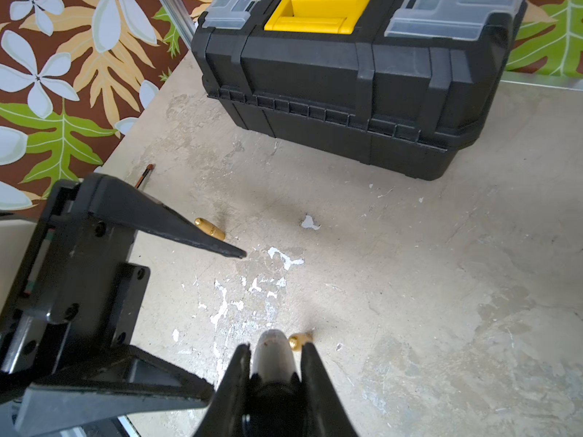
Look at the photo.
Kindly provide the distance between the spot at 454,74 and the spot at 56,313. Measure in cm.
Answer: I get 33.0 cm.
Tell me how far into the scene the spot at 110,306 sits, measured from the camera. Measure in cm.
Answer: Roughly 14.6 cm.
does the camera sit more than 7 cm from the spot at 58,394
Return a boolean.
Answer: true
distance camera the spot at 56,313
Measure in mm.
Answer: It's roughly 107 mm from the lens.
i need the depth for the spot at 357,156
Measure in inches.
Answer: Looks like 15.9 in.
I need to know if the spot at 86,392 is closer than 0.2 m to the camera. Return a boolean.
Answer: true
